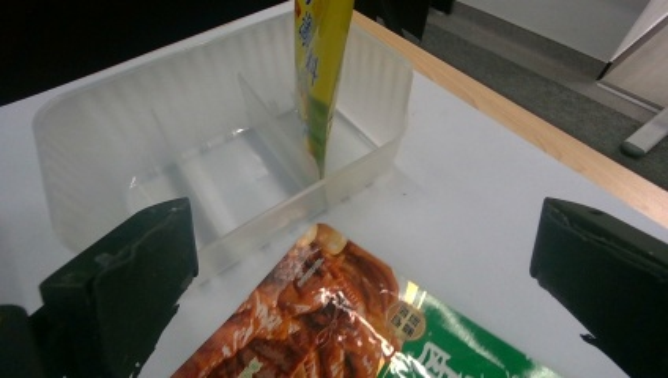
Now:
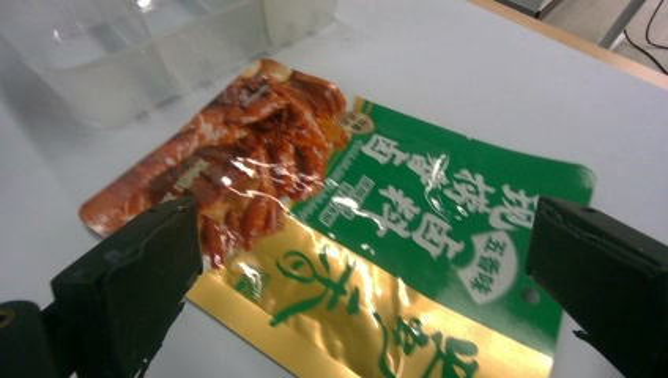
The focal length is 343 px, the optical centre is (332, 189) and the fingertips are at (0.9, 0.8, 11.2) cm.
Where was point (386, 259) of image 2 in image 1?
out of view
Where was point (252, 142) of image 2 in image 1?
[304, 341]
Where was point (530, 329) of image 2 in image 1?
out of view
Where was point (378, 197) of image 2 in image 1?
out of view
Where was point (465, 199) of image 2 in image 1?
out of view
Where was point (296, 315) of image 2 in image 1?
out of view
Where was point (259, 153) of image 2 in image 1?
[310, 358]
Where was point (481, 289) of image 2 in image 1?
out of view
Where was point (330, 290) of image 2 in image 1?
out of view
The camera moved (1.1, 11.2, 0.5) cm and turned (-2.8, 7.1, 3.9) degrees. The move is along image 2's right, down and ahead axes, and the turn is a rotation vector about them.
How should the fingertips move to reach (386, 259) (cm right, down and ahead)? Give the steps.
Match in image 1: out of view, so can't triangulate
Depth ≈ 16.6 cm
Right of the camera = (x - centre x) · depth / focal length = (386 - 332) · 16.6 / 343 = 2.6 cm
Down from the camera = (y - centre y) · depth / focal length = (259 - 189) · 16.6 / 343 = 3.4 cm
From the fingertips = (right, down, depth) - fingertips = (2.6, 3.4, 16.6) - (0.9, 0.8, 11.2) = (1.7, 2.6, 5.4) cm
If I closed now, would that point be between the fingertips? no
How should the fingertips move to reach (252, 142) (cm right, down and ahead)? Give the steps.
Match in image 1: (304, 341)
Lens distortion: small
With the camera's turn undone = (304, 341) rotated by (2.8, -7.1, -3.9) degrees = (271, 327)
Shift in y = 327 - 142 = 185 px
Pixels from centre = 327 - 189 = 138 px
Depth = (focal length · move down - pixels from centre · move ahead) / shift = (343 · 11.2 - 138 · 0.5) / 185 = (3841.6 - 69) / 185 = 3772.6 / 185 = 20.4 cm
Right of the camera = (x - centre x) · depth / focal length = (252 - 332) · 20.4 / 343 = -4.8 cm
Down from the camera = (y - centre y) · depth / focal length = (142 - 189) · 20.4 / 343 = -2.8 cm
From the fingertips = (right, down, depth) - fingertips = (-4.8, -2.8, 20.4) - (0.9, 0.8, 11.2) = (-5.7, -3.6, 9.2) cm
If I closed now, would that point be between the fingertips? no
